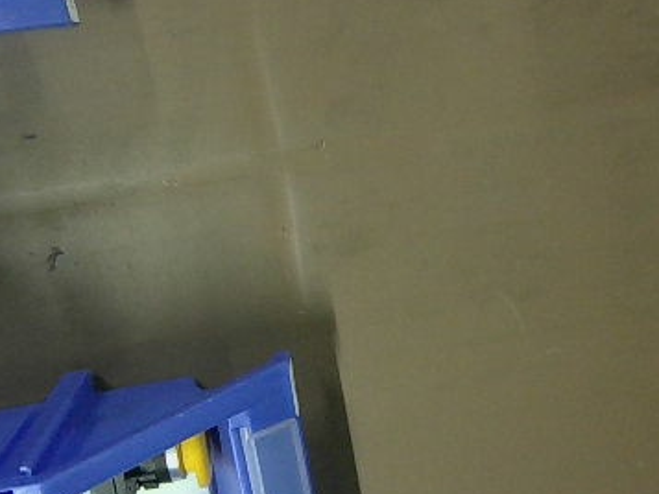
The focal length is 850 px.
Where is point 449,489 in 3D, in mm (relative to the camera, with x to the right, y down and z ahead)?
(64, 130, 461)

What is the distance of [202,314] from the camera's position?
0.432 meters

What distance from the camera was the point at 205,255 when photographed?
1.398ft

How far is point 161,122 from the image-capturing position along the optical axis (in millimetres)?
412

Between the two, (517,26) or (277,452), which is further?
(517,26)

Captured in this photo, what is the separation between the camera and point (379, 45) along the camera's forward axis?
1.357 feet

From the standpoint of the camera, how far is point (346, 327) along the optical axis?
43.9cm

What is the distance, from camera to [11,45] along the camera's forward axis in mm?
400

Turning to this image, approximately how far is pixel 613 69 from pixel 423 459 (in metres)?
0.222

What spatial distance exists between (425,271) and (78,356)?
18.2cm

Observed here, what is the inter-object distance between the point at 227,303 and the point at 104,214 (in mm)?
76

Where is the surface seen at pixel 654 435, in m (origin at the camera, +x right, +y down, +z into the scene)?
(0.173, 0.101, 0.465)

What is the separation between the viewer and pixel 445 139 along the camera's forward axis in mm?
425

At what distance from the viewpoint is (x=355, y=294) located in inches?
17.18

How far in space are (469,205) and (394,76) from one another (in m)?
0.075

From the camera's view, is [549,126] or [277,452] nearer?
[277,452]

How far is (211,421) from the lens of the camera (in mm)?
318

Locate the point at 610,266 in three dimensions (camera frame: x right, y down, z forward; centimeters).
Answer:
(14.3, 1.0, 44.4)

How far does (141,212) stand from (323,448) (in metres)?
0.156

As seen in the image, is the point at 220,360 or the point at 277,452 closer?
the point at 277,452

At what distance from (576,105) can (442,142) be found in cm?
6.9
